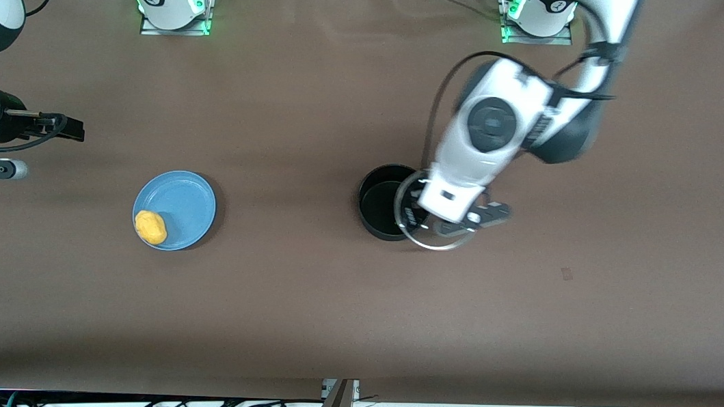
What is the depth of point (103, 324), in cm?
100.5
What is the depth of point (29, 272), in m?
1.044
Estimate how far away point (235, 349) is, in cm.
98.9
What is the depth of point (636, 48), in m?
1.236
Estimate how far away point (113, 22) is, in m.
1.267
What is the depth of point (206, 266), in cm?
104.7
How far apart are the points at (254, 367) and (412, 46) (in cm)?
91.4
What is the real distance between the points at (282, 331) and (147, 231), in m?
0.380
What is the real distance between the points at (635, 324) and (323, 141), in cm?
84.4
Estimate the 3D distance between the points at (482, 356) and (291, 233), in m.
0.515
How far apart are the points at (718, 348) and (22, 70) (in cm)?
185.8
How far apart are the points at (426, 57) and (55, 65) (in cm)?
102.4
